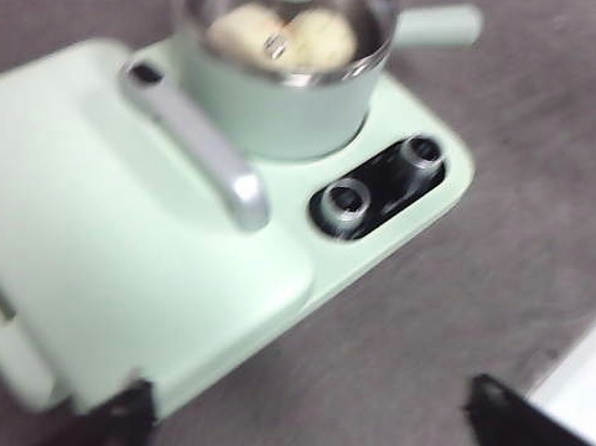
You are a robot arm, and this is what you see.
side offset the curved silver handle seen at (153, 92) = Left: 10.2 cm.
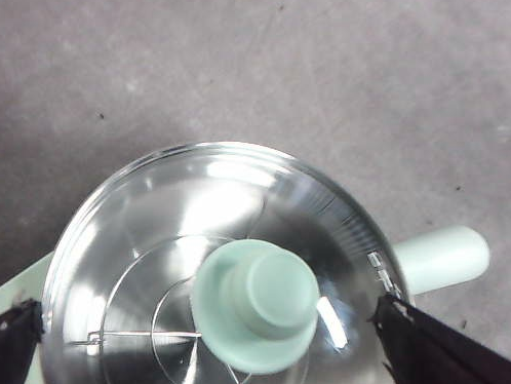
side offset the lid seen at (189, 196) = Left: 1.1 cm.
